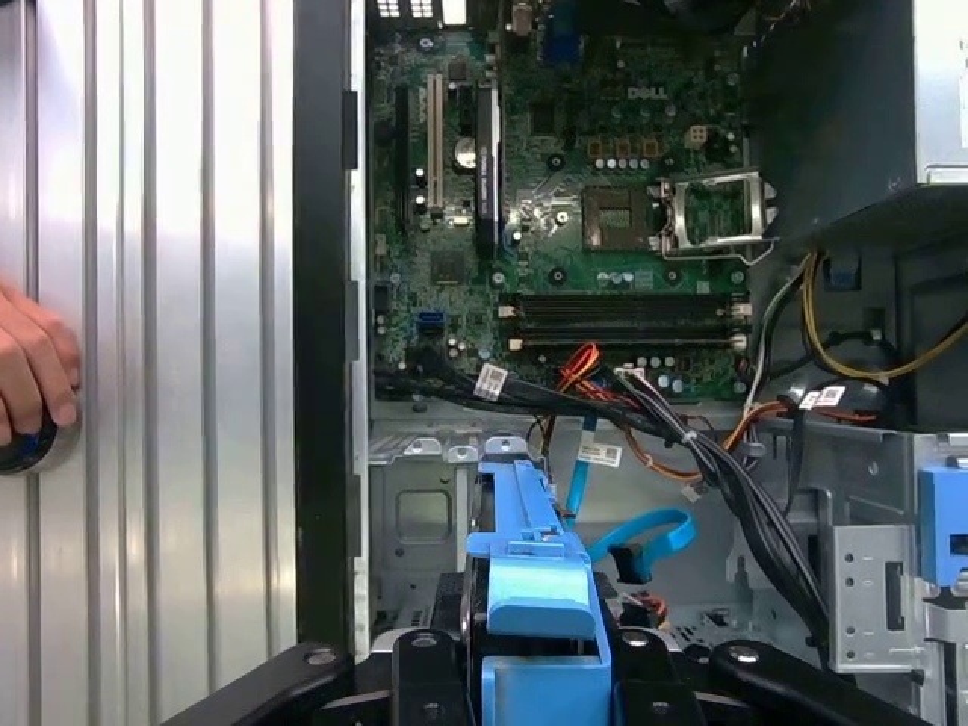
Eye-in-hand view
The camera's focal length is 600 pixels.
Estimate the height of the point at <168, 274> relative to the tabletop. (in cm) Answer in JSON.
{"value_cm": 0.0}
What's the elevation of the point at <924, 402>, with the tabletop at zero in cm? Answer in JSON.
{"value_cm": 3.1}
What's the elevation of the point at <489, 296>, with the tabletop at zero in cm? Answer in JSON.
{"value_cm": 1.5}
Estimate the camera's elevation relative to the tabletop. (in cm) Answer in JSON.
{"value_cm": 40.4}
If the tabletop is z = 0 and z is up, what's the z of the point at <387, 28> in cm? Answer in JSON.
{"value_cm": 2.0}
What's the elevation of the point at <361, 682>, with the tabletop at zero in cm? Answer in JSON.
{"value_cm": 29.7}
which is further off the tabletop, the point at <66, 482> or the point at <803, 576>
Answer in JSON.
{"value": "point at <803, 576>"}
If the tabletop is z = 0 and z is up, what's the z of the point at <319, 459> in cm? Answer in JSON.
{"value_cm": 17.5}
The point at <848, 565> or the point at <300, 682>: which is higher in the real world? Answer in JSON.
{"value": "point at <300, 682>"}
